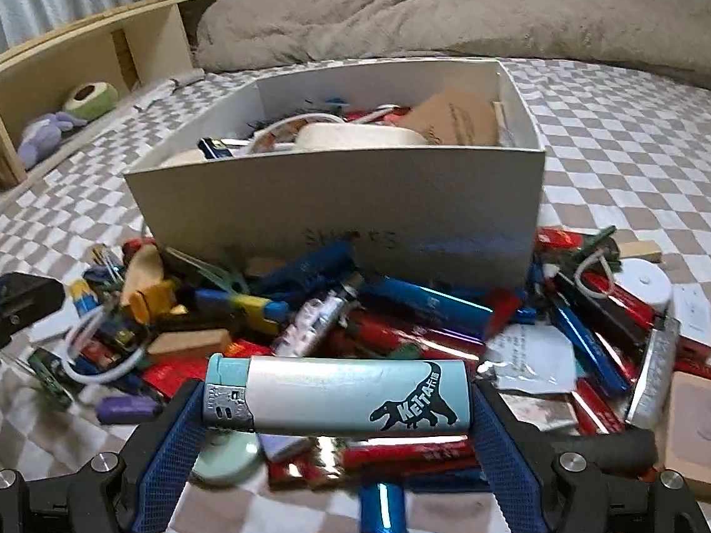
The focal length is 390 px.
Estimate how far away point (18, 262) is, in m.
0.392
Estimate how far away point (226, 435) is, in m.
0.196
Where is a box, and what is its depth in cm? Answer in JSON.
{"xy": [336, 221], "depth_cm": 24.8}
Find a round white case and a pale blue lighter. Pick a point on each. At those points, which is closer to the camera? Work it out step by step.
Round white case: at (645, 284), depth: about 21.9 cm
Pale blue lighter: at (338, 396), depth: about 10.5 cm
Comparison: 10.5 < 21.9
Closer: pale blue lighter
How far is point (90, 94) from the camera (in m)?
0.790
